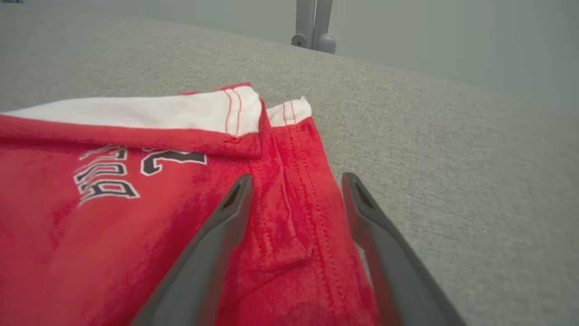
Query: What distance is the spot at pixel <386, 291> from the camera at?
Result: ~2.4 inches
Query: What's the depth to the spot at pixel <337, 102>?
Result: ~6.2 inches
Query: closer one? the spot at pixel <422, 24> / the spot at pixel <385, 174>
Result: the spot at pixel <385, 174>
Query: How far away does the spot at pixel <246, 12> sit from the point where this was shot?
Result: ~18.7 inches
Query: How far into the scene is the spot at pixel <490, 43>, counting from the camera?
Result: ~13.8 inches
Query: Quick sanity check: the spot at pixel <458, 261> more than 10 inches out from the camera?
Result: no
Query: Say how far the spot at pixel <490, 43> is from the spot at pixel <386, 291>.
Result: ~18.9 inches
